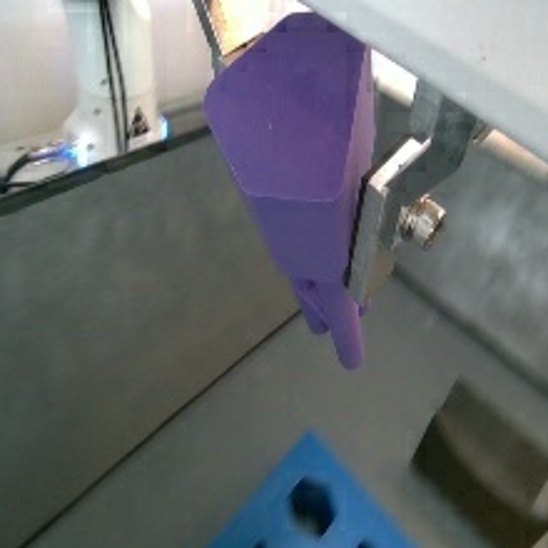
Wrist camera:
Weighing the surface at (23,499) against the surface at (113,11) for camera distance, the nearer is the surface at (23,499).
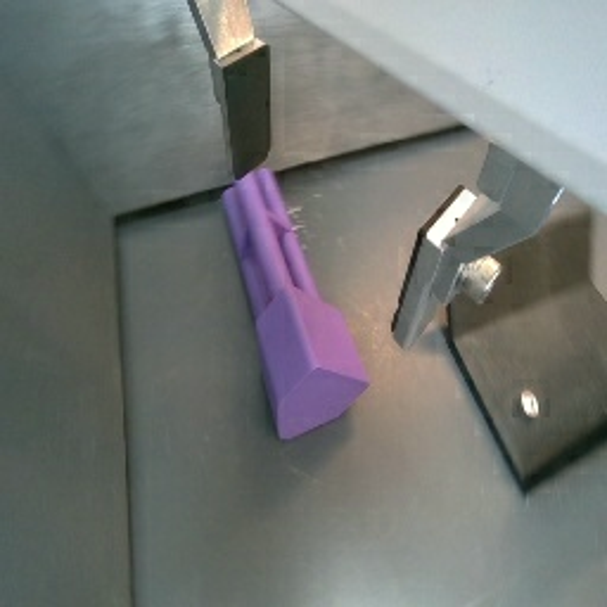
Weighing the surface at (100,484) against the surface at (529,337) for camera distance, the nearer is the surface at (100,484).
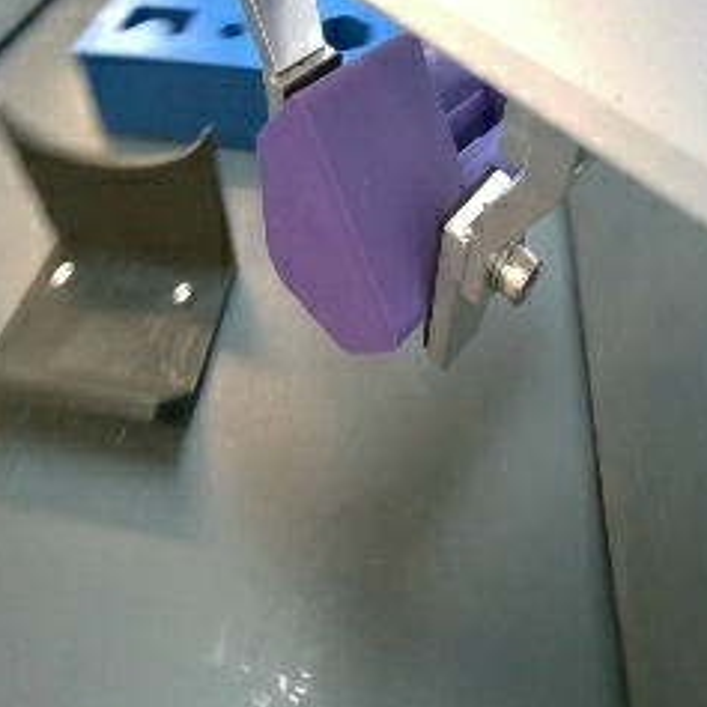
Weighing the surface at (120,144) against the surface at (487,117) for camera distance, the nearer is the surface at (487,117).
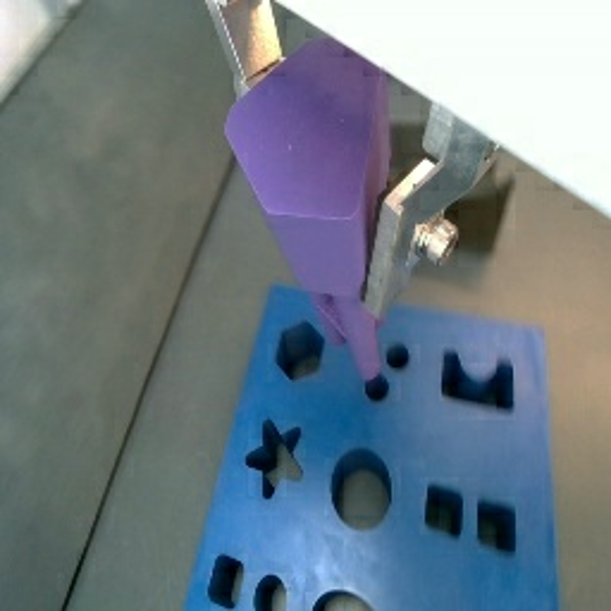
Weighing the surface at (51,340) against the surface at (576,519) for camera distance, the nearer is the surface at (576,519).
